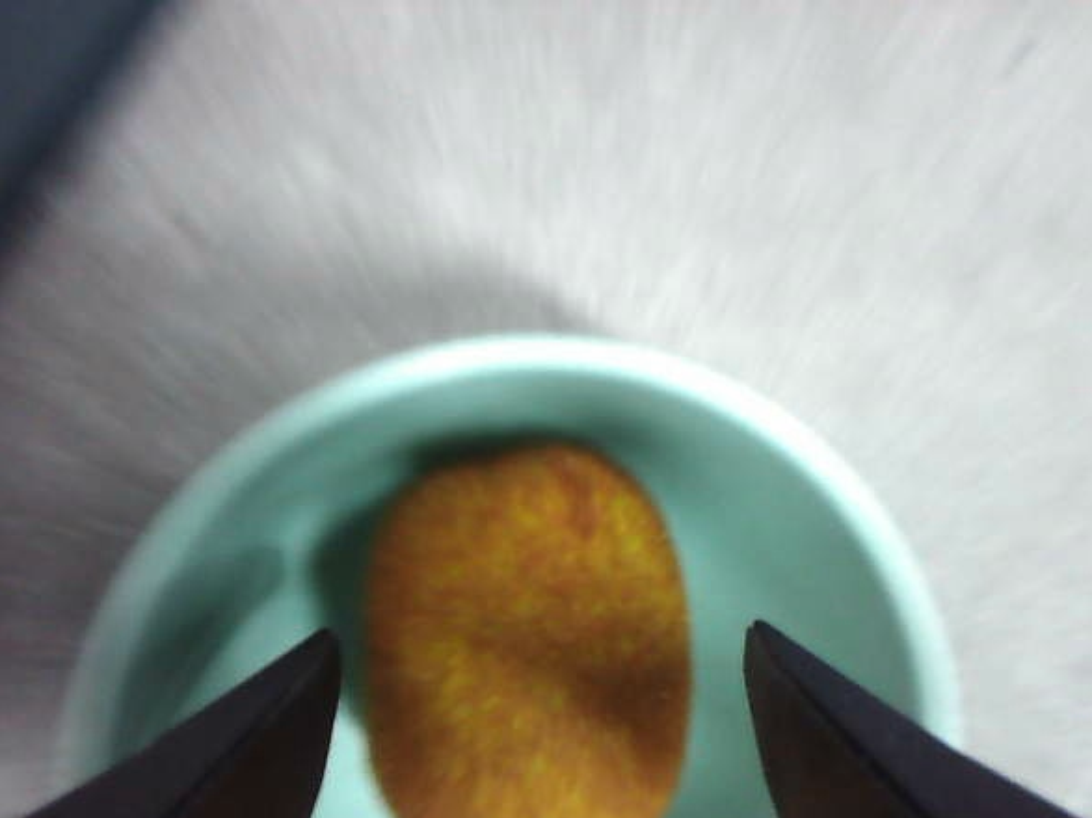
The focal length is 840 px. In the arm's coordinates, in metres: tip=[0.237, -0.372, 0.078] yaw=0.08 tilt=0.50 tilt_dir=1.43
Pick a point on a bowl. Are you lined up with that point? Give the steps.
Bowl: pixel (812, 502)
Where the gripper would land: (548, 646)
Gap right in the picture ≈ 0.040 m
Gap up in the picture ≈ 0.022 m
Picture right, in the arm's axes = (cos(yaw), sin(yaw)) = (cos(0.08), sin(0.08)) = (0.997, 0.080)
Picture up, in the arm's axes = (-sin(yaw), cos(yaw)) = (-0.080, 0.997)
Move = gap right · picture right + gap up · picture up = 0.040 · (0.997, 0.080) + 0.022 · (-0.080, 0.997) = (0.038, 0.025) m
Target = tip + move = (0.237, -0.372) + (0.038, 0.025) = (0.275, -0.347) m
Length of the move = √(0.038² + 0.025²) = 0.045 m
Lined up (within 0.02 m)? 0.045 ≥ 0.02, so no
